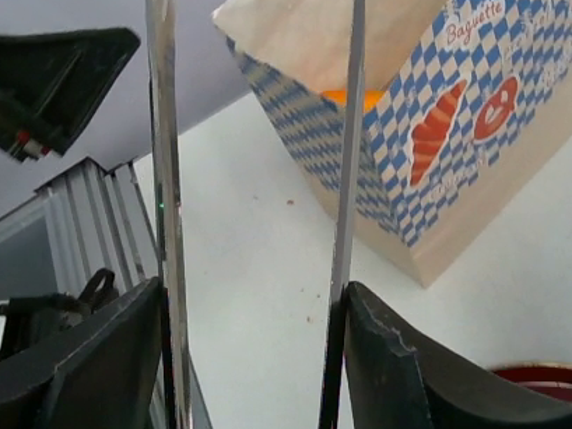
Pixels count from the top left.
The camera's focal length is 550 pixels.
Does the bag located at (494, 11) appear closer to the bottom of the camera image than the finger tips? No.
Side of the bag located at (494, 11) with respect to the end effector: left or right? Right.
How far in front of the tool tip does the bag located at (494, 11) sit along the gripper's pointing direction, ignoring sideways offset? 9.2 in.
